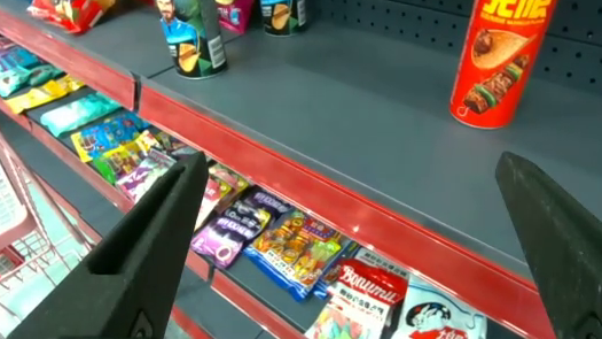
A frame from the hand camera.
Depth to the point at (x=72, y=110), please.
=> ~116.5 centimetres
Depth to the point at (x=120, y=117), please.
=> ~112.4 centimetres
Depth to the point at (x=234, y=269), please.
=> ~75.9 centimetres
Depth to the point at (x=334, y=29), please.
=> ~58.9 centimetres
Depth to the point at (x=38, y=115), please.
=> ~120.4 centimetres
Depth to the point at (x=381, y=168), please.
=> ~33.9 centimetres
